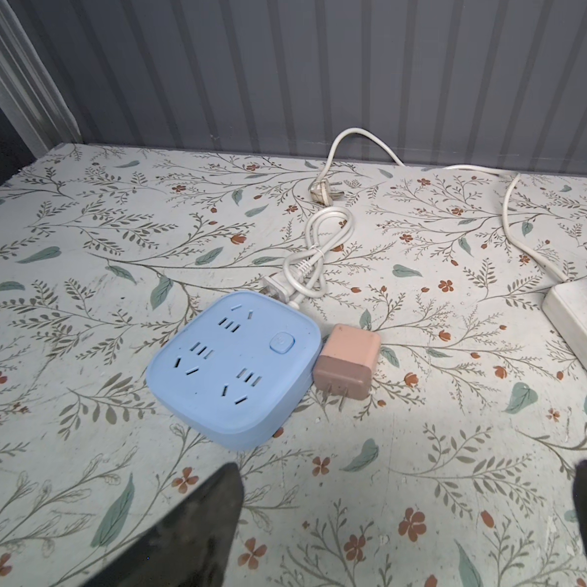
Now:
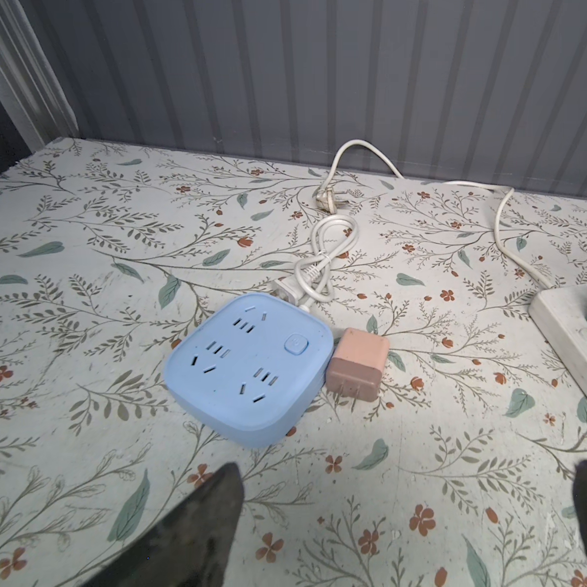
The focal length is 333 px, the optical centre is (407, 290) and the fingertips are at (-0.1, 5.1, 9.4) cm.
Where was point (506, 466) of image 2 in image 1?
[505, 466]
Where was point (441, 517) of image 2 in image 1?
[433, 521]
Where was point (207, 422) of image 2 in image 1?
[191, 425]
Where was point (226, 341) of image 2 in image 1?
[211, 341]
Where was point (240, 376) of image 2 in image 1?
[223, 377]
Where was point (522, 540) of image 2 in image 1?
[520, 546]
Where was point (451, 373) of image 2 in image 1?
[447, 367]
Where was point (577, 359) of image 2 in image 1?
out of view
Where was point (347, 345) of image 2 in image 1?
[335, 341]
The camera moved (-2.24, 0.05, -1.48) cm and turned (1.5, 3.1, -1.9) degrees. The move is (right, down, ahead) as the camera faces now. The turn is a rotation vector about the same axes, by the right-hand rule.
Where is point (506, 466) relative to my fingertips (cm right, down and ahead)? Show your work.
In image 1: (505, 466)
Lens distortion: small
With the camera's turn undone = (505, 466) rotated by (-1.5, -3.1, 1.9) degrees = (481, 478)
Shift in x = 481 - 506 = -25 px
Pixels from centre = 481 - 407 = 74 px
Depth = (focal length * move right - pixels from centre * move ahead) / shift = (333 * (-2.24) - 74 * (-1.48)) / (-25) = (-745.92 - (-109.52)) / (-25) = -636.4 / (-25) = 25.5 cm
Right of the camera ~ 7.6 cm
Down from the camera ~ 12.6 cm
Offset = (right, down, depth) - fingertips = (7.6, 12.6, 25.5) - (-0.1, 5.1, 9.4) = (7.7, 7.5, 16.1) cm
If I closed now, would that point be between the fingertips? no
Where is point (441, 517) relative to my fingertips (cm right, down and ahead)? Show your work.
In image 1: (433, 521)
Lens distortion: small
With the camera's turn undone = (433, 521) rotated by (-1.5, -3.1, 1.9) degrees = (407, 534)
Shift in x = 407 - 441 = -34 px
Pixels from centre = 407 - 407 = 0 px
Depth = (focal length * move right - pixels from centre * move ahead) / shift = (333 * (-2.24) - 0 * (-1.48)) / (-34) = (-745.92 - 0) / (-34) = -745.92 / (-34) = 21.9 cm
Right of the camera ~ 2.3 cm
Down from the camera ~ 14.0 cm
Offset = (right, down, depth) - fingertips = (2.3, 14.0, 21.9) - (-0.1, 5.1, 9.4) = (2.4, 8.9, 12.5) cm
If I closed now, would that point be between the fingertips? no
